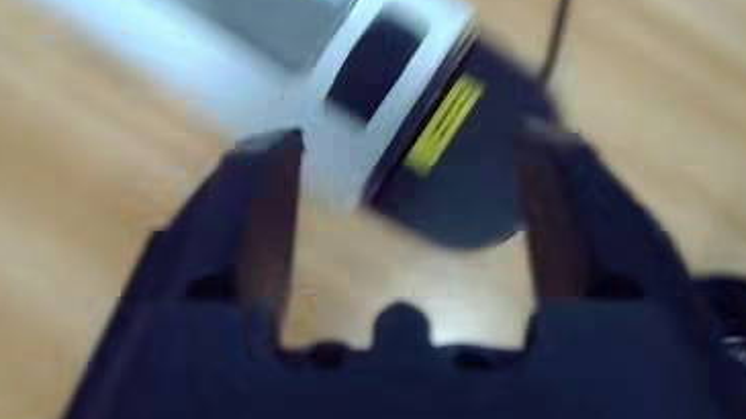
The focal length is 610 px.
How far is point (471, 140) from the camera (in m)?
0.29
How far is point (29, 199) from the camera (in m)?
0.43
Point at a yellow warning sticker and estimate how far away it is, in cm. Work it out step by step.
Pixel: (467, 90)
Edges: (414, 171), (473, 80)
Span in the image = √((473 - 414)² + (171 - 80)²) = 108 px
Real span ≈ 5.2 cm
Depth = focal length × real span / span in the image = 610 × 5.2 / 108 = 29.4 cm
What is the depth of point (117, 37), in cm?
25.7
